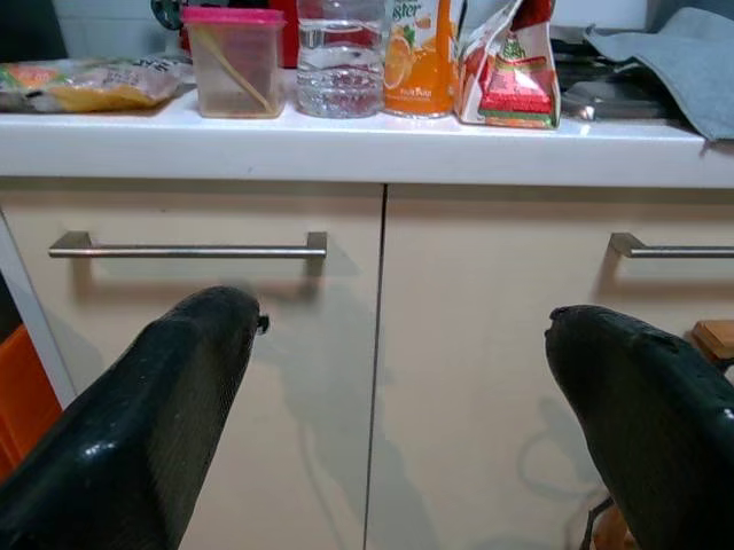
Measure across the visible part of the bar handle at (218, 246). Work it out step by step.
Actual span ≈ 19.7 cm
Edge pixels: (51, 246), (326, 246)
Span in pixels = 326 - 51 = 275 px
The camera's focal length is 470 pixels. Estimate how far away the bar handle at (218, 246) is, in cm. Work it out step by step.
Depth = focal length · actual span / span in pixels = 470 · 19.7 / 275 = 33.7 cm
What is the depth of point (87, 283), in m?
0.368
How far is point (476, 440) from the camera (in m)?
0.469
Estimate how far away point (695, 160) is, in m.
0.314
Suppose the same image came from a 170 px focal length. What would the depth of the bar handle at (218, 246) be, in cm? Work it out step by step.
Depth = focal length · actual span / span in pixels = 170 · 19.7 / 275 = 12.2 cm
